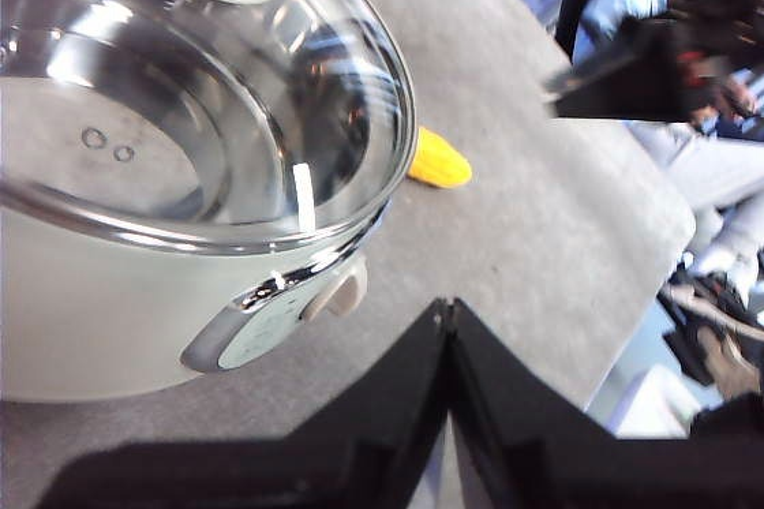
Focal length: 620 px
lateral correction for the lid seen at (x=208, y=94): left
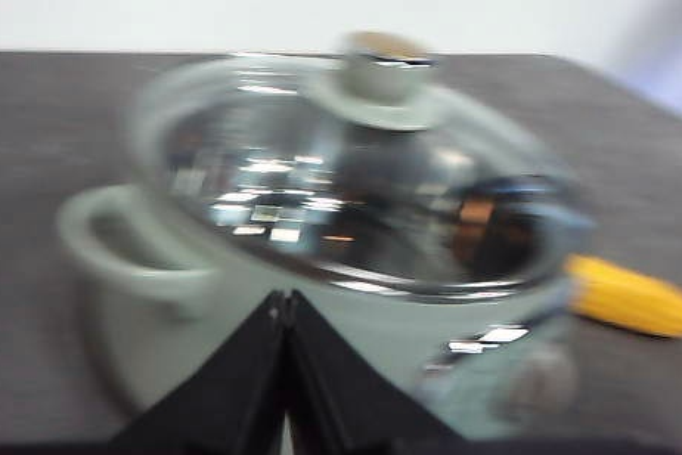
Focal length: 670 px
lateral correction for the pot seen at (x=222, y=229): left
